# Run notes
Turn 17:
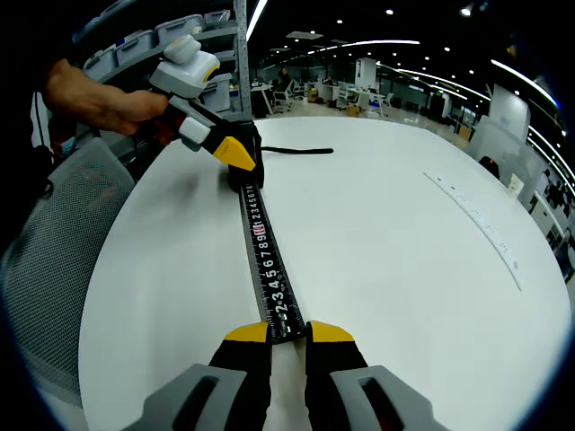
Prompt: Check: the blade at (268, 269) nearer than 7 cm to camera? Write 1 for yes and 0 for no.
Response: 0

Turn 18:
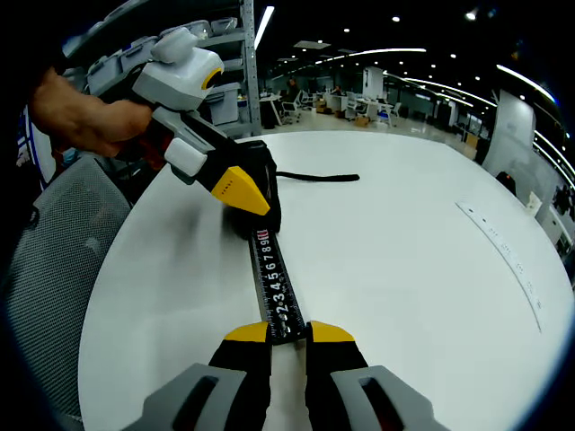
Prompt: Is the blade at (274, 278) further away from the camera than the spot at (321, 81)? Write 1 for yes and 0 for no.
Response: 0

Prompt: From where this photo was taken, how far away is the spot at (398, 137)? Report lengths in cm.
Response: 57 cm

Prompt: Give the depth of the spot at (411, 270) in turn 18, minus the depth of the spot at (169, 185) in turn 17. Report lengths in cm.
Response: -12 cm

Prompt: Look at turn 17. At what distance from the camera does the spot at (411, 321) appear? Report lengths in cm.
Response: 12 cm

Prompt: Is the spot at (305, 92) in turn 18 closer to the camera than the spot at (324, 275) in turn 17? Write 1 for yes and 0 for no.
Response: 0

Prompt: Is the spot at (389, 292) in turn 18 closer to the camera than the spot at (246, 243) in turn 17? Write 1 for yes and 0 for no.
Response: 1

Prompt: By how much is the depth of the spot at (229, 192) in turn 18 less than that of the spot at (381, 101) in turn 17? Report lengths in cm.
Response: 347 cm

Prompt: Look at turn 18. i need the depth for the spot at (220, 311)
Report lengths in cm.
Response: 14 cm

